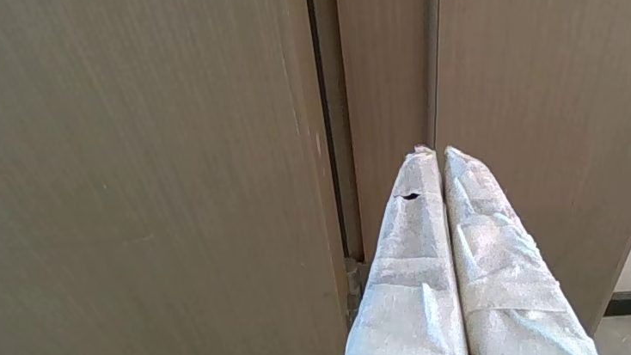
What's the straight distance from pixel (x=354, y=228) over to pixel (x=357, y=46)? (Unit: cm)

Around 18.1 centimeters.

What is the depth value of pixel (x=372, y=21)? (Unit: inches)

Around 13.6 inches.

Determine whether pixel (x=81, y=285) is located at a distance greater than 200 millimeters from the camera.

Yep.

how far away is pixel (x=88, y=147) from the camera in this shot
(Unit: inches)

Around 13.3 inches.

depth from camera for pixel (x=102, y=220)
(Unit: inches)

Around 15.0 inches.

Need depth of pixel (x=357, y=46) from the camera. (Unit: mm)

Around 359 millimeters.

